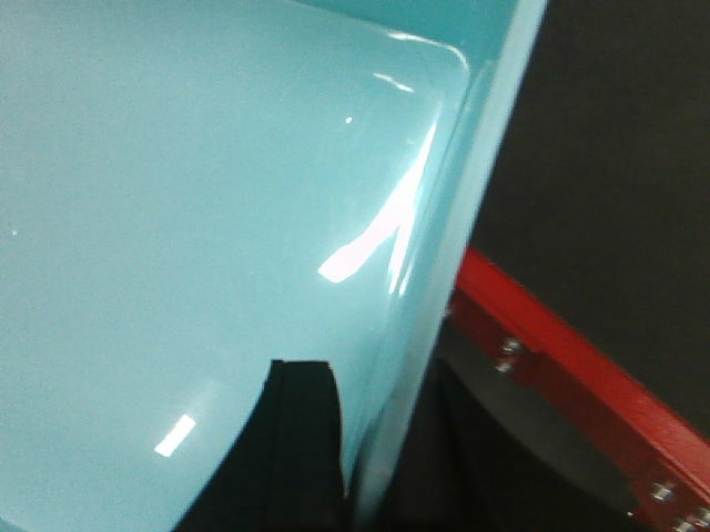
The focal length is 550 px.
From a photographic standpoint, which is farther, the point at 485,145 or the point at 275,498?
the point at 485,145

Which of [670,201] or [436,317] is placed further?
[670,201]

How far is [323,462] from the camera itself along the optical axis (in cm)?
7.7

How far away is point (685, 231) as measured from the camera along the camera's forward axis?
17.54 inches

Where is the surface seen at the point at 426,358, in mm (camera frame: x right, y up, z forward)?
(14, -21, 105)

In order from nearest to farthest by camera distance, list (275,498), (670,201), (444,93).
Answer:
(275,498)
(444,93)
(670,201)

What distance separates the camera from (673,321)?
0.416m

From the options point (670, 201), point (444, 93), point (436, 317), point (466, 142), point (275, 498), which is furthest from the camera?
point (670, 201)

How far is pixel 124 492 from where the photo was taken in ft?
0.580

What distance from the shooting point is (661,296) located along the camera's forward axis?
42.7 centimetres

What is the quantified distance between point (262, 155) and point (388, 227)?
0.052 metres

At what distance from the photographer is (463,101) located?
0.564ft

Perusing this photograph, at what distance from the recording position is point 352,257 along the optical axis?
0.587 feet

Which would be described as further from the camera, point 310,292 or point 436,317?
point 310,292

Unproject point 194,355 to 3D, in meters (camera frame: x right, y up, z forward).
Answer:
(-0.053, -0.035, 0.183)

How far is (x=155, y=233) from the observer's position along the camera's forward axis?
0.626 ft

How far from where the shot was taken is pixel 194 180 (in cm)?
19.2

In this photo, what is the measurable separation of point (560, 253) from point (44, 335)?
14.65 inches

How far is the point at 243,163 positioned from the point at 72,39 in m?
0.081

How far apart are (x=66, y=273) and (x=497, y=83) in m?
0.158

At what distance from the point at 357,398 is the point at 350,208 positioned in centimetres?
6.0

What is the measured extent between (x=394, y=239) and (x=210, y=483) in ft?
0.373

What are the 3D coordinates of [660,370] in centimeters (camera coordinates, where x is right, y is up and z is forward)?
(22.1, -8.8, 40.0)
